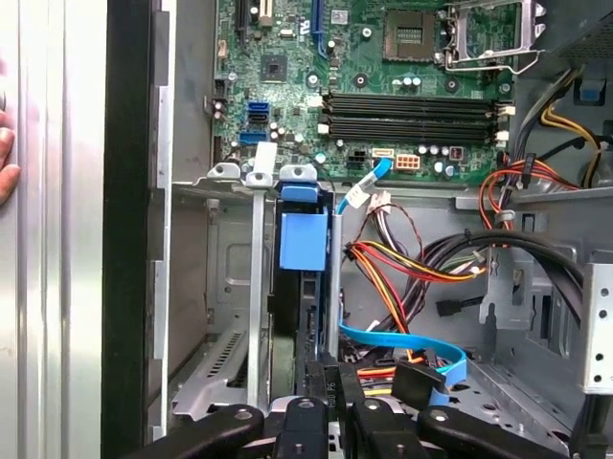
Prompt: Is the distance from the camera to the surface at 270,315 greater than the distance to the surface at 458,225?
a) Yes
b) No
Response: b) No

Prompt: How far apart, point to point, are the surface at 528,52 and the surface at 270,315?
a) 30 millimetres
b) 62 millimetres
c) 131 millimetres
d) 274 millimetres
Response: d) 274 millimetres

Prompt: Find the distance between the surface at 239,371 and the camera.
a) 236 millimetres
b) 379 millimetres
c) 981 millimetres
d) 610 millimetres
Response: a) 236 millimetres

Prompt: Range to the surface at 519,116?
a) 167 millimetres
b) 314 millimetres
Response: b) 314 millimetres

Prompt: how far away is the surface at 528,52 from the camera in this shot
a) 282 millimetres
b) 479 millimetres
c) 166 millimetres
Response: a) 282 millimetres

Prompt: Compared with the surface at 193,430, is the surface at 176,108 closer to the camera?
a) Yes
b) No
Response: b) No

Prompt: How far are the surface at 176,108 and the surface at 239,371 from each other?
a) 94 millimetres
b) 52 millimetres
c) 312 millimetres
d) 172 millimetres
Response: d) 172 millimetres

